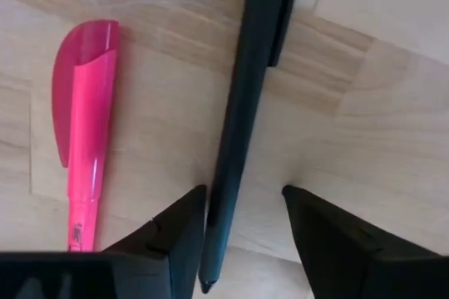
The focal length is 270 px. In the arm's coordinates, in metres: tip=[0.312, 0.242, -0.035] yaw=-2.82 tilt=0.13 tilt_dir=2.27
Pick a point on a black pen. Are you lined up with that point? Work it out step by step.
Black pen: at (230, 166)
Going straight down, the gripper lands at: (246, 196)
Offset right in the picture ≈ -0.006 m
Offset up in the picture ≈ 0.016 m
Picture right, in the arm's axes = (cos(yaw), sin(yaw)) = (cos(-2.82), sin(-2.82)) = (-0.949, -0.316)
Picture up, in the arm's axes = (-sin(yaw), cos(yaw)) = (0.316, -0.949)
Move = offset right * picture right + offset up * picture up = -0.006 * (-0.949, -0.316) + 0.016 * (0.316, -0.949) = (0.011, -0.013) m
Goal = tip + move = (0.312, 0.242) + (0.011, -0.013) = (0.323, 0.229) m
Distance to move = sqrt(0.011^2 + (-0.013)^2) = 0.017 m
Lined up (within 0.02 m)? 0.017 < 0.02, so yes
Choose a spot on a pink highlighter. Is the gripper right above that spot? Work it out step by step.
Pink highlighter: at (84, 63)
Going straight down, the gripper lands at: (246, 196)
Offset right in the picture ≈ -0.053 m
Offset up in the picture ≈ 0.052 m
Picture right, in the arm's axes = (cos(yaw), sin(yaw)) = (cos(-2.82), sin(-2.82)) = (-0.949, -0.316)
Picture up, in the arm's axes = (-sin(yaw), cos(yaw)) = (0.316, -0.949)
Move = offset right * picture right + offset up * picture up = -0.053 * (-0.949, -0.316) + 0.052 * (0.316, -0.949) = (0.067, -0.033) m
Goal = tip + move = (0.312, 0.242) + (0.067, -0.033) = (0.379, 0.209) m
Distance to move = sqrt(0.067^2 + (-0.033)^2) = 0.075 m
Lined up (within 0.02 m)? 0.075 >= 0.02, so no
